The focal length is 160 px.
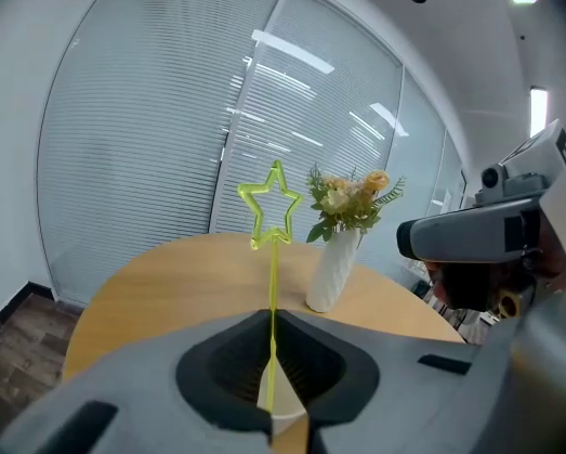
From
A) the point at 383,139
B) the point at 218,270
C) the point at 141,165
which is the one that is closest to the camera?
the point at 218,270

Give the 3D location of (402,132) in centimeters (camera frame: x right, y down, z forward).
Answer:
(97.1, -76.1, 107.3)

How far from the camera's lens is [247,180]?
0.779 metres

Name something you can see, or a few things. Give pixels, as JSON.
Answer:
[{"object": "thin yellow-green plastic star stick", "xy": [273, 238]}]

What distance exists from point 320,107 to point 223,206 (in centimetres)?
75.3

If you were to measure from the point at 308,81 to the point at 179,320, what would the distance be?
110.5 centimetres

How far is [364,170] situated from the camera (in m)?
1.033

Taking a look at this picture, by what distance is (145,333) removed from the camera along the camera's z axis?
16.6cm

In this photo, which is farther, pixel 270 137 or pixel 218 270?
pixel 270 137

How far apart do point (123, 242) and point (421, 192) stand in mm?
2452

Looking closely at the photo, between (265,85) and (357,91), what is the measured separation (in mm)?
607

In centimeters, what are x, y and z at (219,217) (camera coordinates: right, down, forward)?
(-32.0, -5.0, 78.3)

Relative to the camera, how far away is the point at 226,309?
277 millimetres

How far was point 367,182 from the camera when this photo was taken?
0.270 meters

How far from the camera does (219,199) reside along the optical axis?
74.5 centimetres

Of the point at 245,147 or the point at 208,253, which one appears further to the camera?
the point at 245,147

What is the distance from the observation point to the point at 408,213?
1.439 metres

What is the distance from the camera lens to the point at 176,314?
0.223 meters
